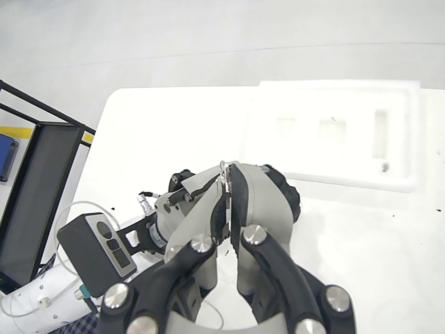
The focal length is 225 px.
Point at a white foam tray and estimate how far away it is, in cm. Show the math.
Position in the image: (401, 137)
Edge pixels: (247, 131), (417, 136)
Size in the image = sqrt((417 - 247)**2 + (136 - 131)**2) = 170 px
Real size ~ 31.9 cm
Distance = focal length * real size / size in the image = 225 * 31.9 / 170 = 42.2 cm
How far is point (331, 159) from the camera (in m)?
0.419
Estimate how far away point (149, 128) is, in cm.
61.3
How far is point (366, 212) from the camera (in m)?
0.407
